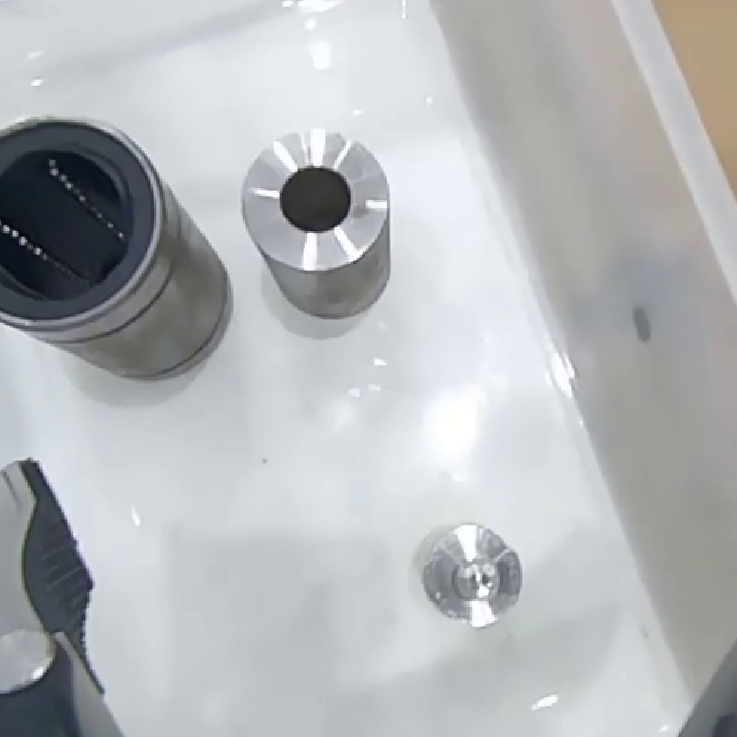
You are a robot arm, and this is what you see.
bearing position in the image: (x=83, y=252)
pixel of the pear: not in view
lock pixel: no lock in this image
